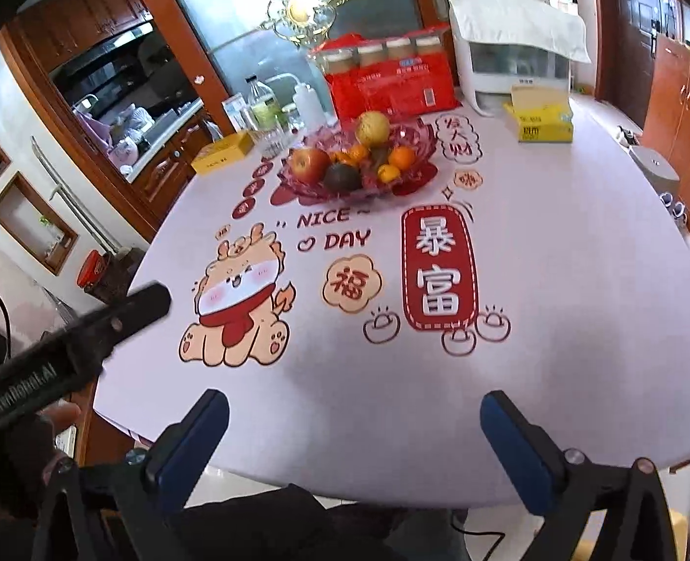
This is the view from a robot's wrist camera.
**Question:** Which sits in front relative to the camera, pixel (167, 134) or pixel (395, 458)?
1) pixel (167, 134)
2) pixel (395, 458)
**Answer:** 2) pixel (395, 458)

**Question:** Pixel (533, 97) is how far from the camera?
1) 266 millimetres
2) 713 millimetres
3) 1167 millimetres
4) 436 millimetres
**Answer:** 4) 436 millimetres

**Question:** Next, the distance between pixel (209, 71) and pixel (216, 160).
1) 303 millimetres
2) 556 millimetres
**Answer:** 1) 303 millimetres

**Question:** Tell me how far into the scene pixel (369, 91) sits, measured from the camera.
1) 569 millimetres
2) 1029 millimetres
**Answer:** 1) 569 millimetres

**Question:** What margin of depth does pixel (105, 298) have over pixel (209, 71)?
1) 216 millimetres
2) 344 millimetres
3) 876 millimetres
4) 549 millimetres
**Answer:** 4) 549 millimetres

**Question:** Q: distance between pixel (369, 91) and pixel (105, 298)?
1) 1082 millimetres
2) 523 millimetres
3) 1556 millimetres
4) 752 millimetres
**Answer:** 3) 1556 millimetres

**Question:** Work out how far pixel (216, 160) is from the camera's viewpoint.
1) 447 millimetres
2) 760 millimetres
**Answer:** 2) 760 millimetres

